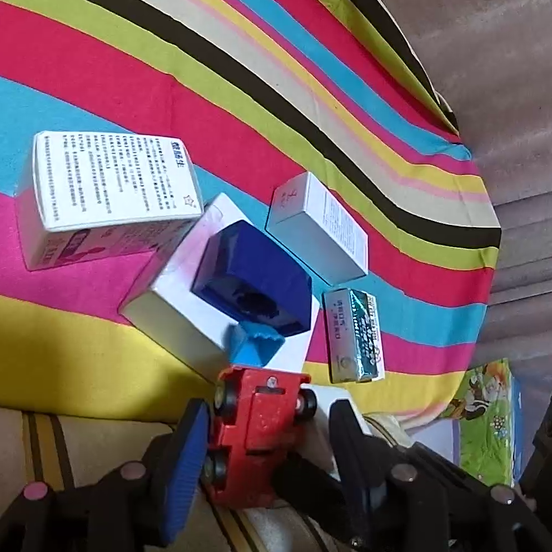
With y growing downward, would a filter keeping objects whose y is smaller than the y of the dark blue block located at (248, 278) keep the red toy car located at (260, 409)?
no

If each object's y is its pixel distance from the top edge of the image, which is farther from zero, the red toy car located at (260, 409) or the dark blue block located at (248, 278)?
the red toy car

